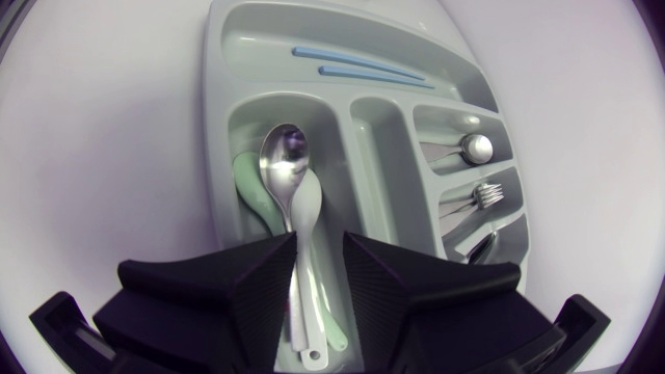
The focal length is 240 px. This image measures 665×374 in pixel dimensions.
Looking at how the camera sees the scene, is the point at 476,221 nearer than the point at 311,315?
No

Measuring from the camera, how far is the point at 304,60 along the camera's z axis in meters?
0.176

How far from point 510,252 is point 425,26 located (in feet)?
1.314

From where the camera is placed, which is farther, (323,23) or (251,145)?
(323,23)

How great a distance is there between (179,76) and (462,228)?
0.282 meters

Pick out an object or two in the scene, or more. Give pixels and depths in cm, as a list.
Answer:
- metal spoon [283,157]: 11.9 cm

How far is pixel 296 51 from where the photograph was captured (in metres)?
0.170

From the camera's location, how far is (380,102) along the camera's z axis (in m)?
0.143

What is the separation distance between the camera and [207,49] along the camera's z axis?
105 millimetres

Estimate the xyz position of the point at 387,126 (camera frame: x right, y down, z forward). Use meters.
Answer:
(0.043, -0.033, 0.154)

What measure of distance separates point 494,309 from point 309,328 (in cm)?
10.7

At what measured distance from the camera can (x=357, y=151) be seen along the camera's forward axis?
12.4 centimetres

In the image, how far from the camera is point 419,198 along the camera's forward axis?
14.0 cm

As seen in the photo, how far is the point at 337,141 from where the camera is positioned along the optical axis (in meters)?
0.124

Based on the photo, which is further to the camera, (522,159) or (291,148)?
(522,159)

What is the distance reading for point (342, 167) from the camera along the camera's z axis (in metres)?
0.122

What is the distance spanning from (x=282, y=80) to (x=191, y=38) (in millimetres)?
79

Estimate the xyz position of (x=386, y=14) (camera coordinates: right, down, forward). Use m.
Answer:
(0.092, -0.235, 0.277)
